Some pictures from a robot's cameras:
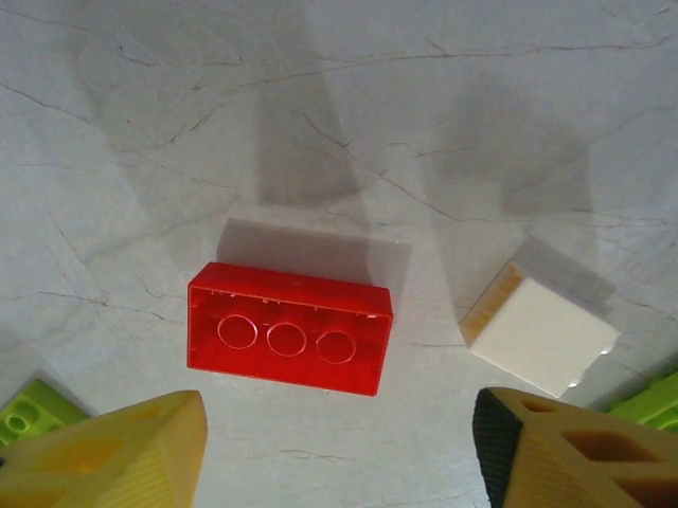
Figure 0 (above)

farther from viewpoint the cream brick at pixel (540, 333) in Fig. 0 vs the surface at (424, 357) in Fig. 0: surface at (424, 357) in Fig. 0
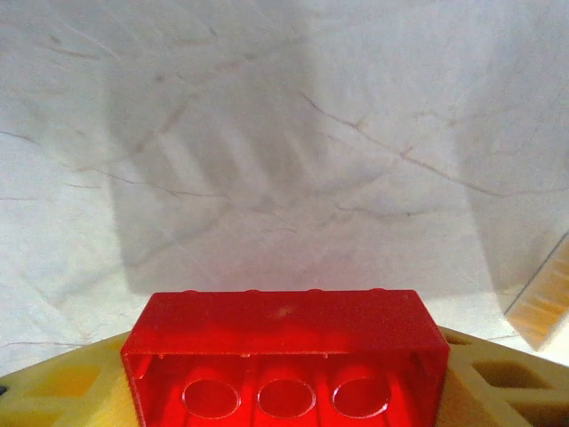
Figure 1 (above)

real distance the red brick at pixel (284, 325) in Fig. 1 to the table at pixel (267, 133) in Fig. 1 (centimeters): 4.7
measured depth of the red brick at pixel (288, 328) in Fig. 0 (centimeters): 13.8
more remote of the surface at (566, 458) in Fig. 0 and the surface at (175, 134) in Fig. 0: surface at (175, 134) in Fig. 0
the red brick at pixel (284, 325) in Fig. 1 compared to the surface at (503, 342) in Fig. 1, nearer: red brick at pixel (284, 325) in Fig. 1
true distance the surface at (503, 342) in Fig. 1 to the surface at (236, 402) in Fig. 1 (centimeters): 9.1
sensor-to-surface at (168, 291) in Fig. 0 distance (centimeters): 15.5
